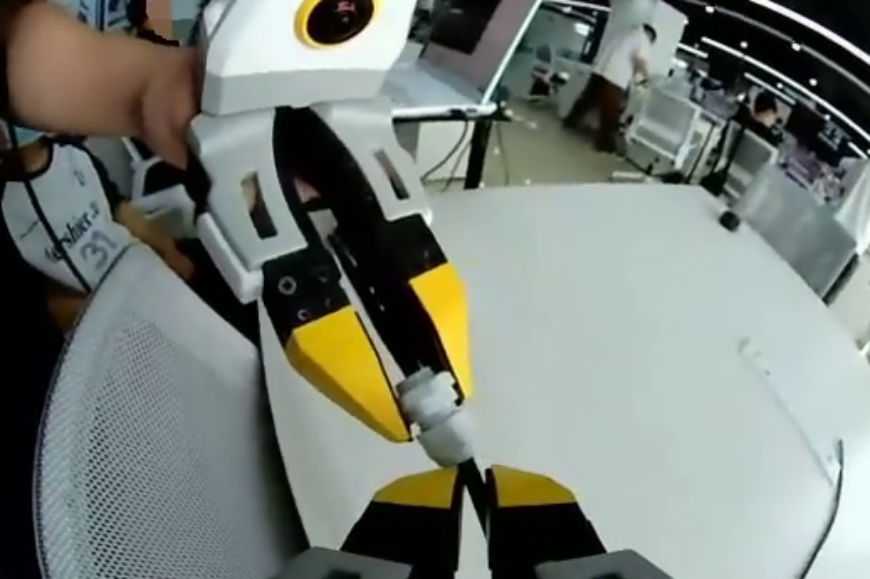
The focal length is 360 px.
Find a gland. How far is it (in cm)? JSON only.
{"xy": [432, 400], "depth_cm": 11.0}
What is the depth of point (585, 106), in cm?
310.0
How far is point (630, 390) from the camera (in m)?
0.335
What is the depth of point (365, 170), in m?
0.126
